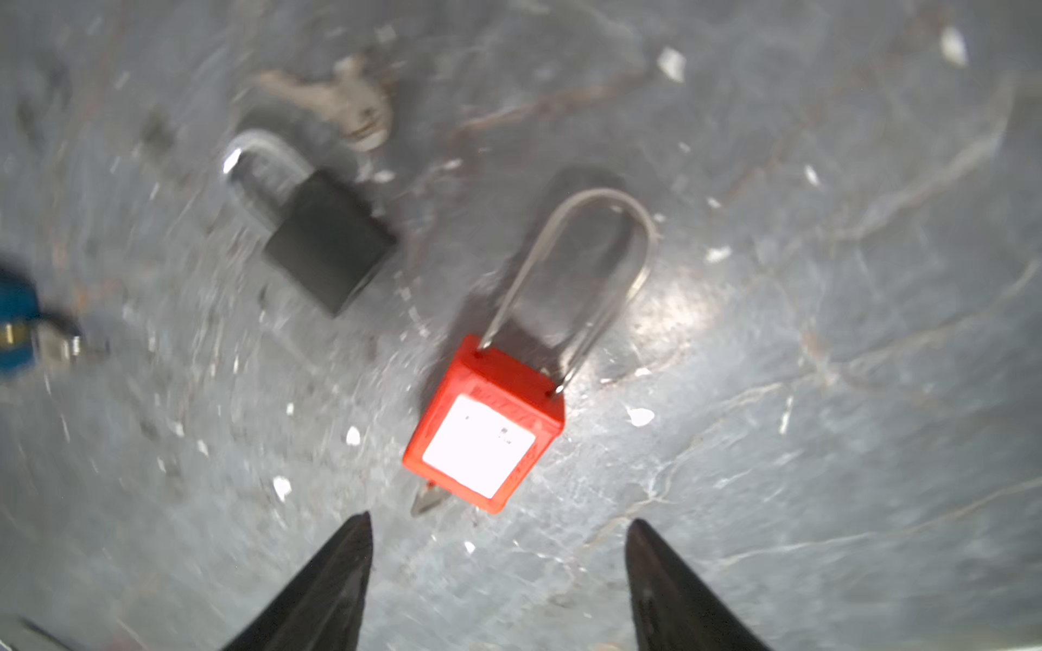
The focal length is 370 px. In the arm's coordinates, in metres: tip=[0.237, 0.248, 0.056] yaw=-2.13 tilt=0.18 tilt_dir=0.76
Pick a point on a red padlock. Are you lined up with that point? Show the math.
Red padlock: pixel (484, 434)
Spot straight below the gripper: (507, 459)
Offset right in the image ≈ -0.008 m
Offset up in the image ≈ 0.008 m
Image right, in the arm's axes = (cos(yaw), sin(yaw)) = (cos(-2.13), sin(-2.13)) = (-0.531, -0.848)
Image up, in the arm's axes = (-sin(yaw), cos(yaw)) = (0.848, -0.531)
Move = offset right × image right + offset up × image up = -0.008 × (-0.531, -0.848) + 0.008 × (0.848, -0.531) = (0.011, 0.003) m
New position = tip + move = (0.237, 0.248) + (0.011, 0.003) = (0.248, 0.251) m
Length of the move = √(0.011² + 0.003²) = 0.011 m
Lined up (within 0.02 m)? 0.011 < 0.02, so yes
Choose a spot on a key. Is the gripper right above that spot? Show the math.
Key: pixel (425, 502)
Spot straight below the gripper: (507, 459)
Offset right in the image ≈ -0.038 m
Offset up in the image ≈ -0.046 m
Image right, in the arm's axes = (cos(yaw), sin(yaw)) = (cos(-2.13), sin(-2.13)) = (-0.531, -0.848)
Image up, in the arm's axes = (-sin(yaw), cos(yaw)) = (0.848, -0.531)
Move = offset right × image right + offset up × image up = -0.038 × (-0.531, -0.848) + (-0.046) × (0.848, -0.531) = (-0.019, 0.057) m
New position = tip + move = (0.237, 0.248) + (-0.019, 0.057) = (0.218, 0.305) m
Length of the move = √((-0.019)² + 0.057²) = 0.060 m
Lined up (within 0.02 m)? 0.060 ≥ 0.02, so no
